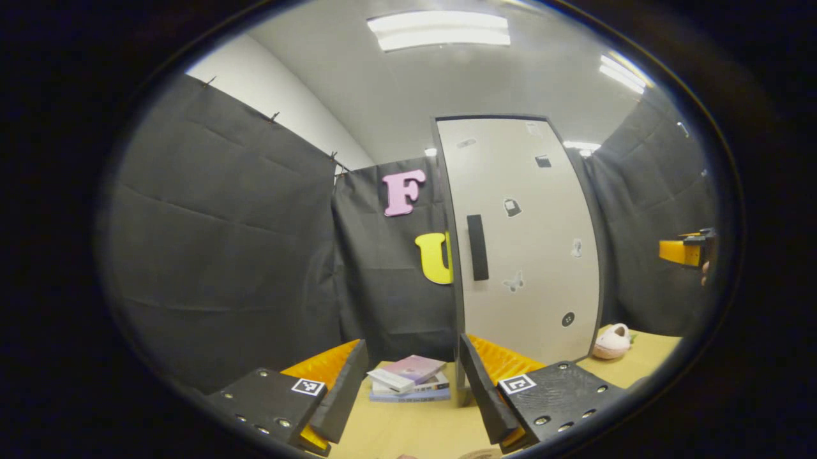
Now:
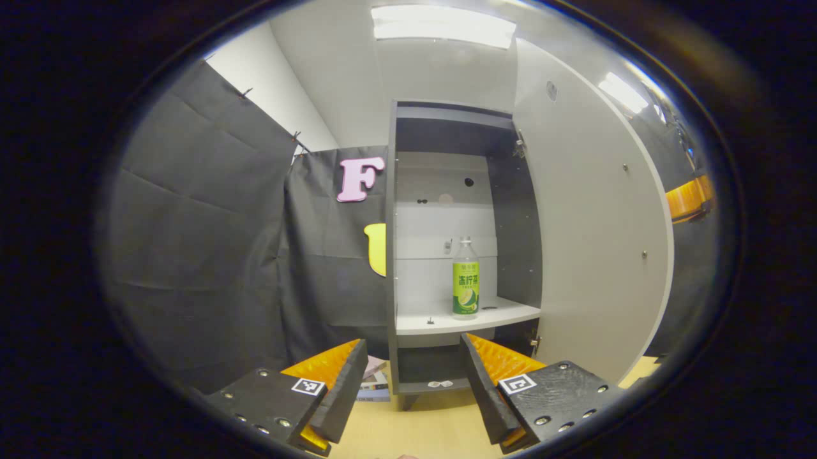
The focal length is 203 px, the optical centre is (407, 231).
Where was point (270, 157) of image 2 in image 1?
[313, 178]
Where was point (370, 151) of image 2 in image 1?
[409, 164]
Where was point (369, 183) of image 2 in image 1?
[413, 196]
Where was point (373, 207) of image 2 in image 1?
[421, 218]
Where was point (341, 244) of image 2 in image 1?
[394, 256]
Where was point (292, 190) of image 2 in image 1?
[340, 209]
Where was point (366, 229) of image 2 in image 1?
[417, 240]
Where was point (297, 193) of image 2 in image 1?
[345, 211]
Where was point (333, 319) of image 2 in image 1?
[392, 328]
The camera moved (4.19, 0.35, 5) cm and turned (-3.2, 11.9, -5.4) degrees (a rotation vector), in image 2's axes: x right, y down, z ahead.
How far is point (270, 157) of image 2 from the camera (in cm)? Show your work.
In image 1: (313, 178)
Lens distortion: too large to triangulate
Depth by eye ≈ 102.0 cm
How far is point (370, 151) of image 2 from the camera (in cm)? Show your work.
In image 1: (409, 164)
Lens distortion: too large to triangulate
Depth by eye ≈ 134.1 cm
